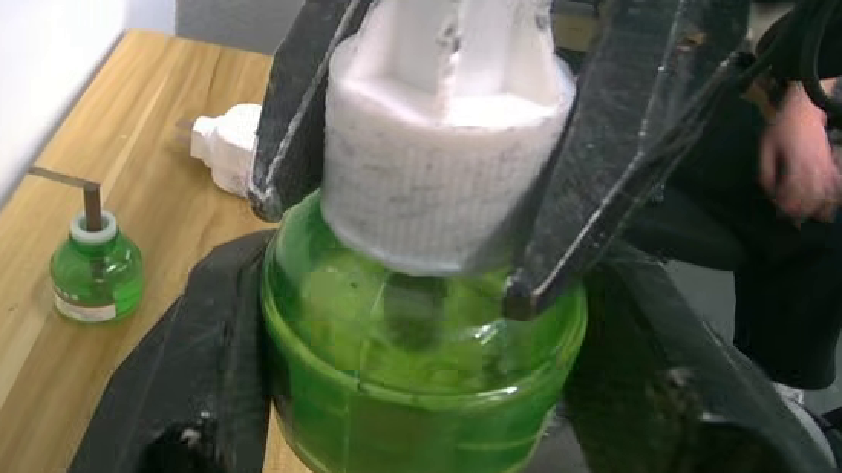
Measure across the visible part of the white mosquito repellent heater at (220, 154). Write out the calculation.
Real span ≈ 5.1 cm
Opposite edges: (216, 185), (227, 111)
Span in the image = √((227 - 216)² + (185 - 111)²) = 75 px
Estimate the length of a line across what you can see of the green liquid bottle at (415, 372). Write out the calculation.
Real span ≈ 3.5 cm
Opposite edges: (263, 319), (547, 419)
Span in the image = √((547 - 263)² + (419 - 319)²) = 301 px
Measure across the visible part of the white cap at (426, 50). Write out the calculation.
Real span ≈ 2.1 cm
Opposite edges: (339, 47), (556, 56)
Span in the image = √((556 - 339)² + (56 - 47)²) = 217 px
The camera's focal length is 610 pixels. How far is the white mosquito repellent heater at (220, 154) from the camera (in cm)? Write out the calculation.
Depth = focal length × real span / span in the image = 610 × 5.1 / 75 = 41.5 cm
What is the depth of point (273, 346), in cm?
7.0
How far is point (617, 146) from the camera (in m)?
0.065
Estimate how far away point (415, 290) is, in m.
0.065
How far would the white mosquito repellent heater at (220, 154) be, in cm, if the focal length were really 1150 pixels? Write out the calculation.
Depth = focal length × real span / span in the image = 1150 × 5.1 / 75 = 78.2 cm
